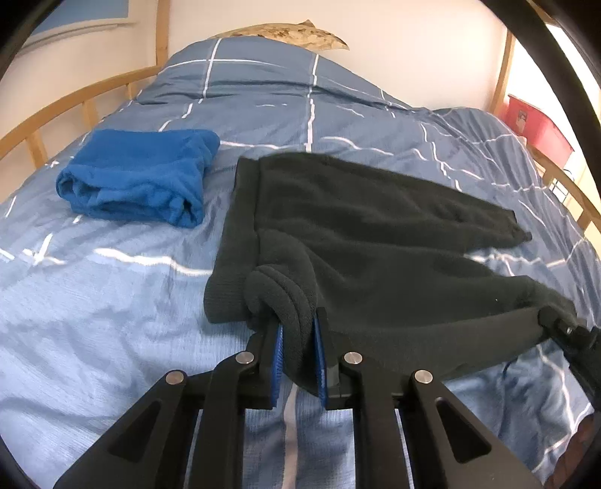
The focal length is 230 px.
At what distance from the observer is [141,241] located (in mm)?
194

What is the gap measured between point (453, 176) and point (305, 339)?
0.490 m

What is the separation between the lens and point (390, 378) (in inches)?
2.56

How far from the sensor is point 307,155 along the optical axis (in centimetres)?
28.5

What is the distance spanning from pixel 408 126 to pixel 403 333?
56.2cm

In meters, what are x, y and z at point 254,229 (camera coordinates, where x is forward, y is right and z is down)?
(0.195, -0.037, -0.022)

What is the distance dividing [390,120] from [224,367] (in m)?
0.597

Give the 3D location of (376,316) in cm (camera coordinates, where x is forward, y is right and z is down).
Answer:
(14.4, 5.2, 4.0)

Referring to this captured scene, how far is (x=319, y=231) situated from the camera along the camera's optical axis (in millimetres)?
208

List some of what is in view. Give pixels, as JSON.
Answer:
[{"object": "blue bedcover", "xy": [94, 301]}]

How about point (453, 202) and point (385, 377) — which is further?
point (453, 202)

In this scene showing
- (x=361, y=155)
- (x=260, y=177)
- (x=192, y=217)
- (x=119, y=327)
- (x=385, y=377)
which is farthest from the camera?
(x=361, y=155)

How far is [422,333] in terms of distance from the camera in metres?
0.129

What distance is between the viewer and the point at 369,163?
362 mm

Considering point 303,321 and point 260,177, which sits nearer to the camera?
point 303,321

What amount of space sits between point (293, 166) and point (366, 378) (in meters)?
0.249

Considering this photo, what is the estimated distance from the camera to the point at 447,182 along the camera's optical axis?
369mm

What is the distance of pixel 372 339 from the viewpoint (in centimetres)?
12.7
